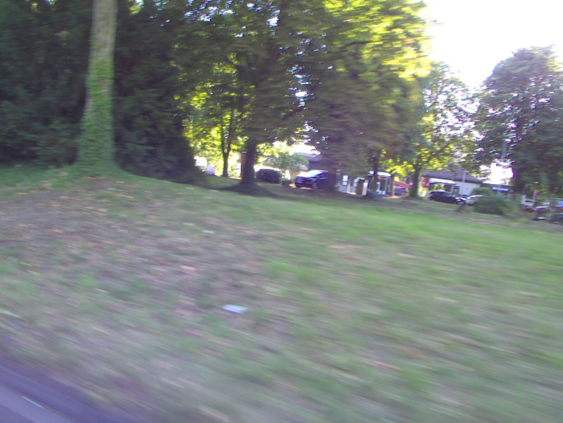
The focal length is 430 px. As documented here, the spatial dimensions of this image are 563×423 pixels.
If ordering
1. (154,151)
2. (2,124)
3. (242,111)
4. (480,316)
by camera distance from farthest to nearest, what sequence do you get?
(242,111)
(154,151)
(2,124)
(480,316)

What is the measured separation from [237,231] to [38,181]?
5.45m

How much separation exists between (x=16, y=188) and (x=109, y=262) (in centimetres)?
522

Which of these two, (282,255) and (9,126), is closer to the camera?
(282,255)

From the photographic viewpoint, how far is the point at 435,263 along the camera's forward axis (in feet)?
20.1

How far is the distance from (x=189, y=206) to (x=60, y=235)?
2.41m

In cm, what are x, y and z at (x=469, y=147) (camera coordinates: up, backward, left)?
(623, -4474, -1889)

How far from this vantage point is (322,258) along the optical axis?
20.4 ft

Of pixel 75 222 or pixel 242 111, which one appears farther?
pixel 242 111

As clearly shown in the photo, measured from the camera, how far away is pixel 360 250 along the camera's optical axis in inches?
256

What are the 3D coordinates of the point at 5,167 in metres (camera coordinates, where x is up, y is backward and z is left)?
(1.13, -11.40, 7.49)

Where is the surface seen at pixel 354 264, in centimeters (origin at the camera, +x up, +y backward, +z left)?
(-69, -597, -100)

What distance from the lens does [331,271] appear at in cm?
578

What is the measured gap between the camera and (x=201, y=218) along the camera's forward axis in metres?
7.82

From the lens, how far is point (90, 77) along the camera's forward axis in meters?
9.74

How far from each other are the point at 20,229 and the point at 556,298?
7.96 m

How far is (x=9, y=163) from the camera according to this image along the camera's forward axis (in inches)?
459

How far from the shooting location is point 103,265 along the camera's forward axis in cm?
575

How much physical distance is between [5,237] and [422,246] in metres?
6.69

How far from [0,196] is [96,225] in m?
3.24

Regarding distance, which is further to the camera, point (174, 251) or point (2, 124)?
point (2, 124)

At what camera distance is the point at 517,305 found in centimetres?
505

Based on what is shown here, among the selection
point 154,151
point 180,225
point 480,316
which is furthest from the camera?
point 154,151
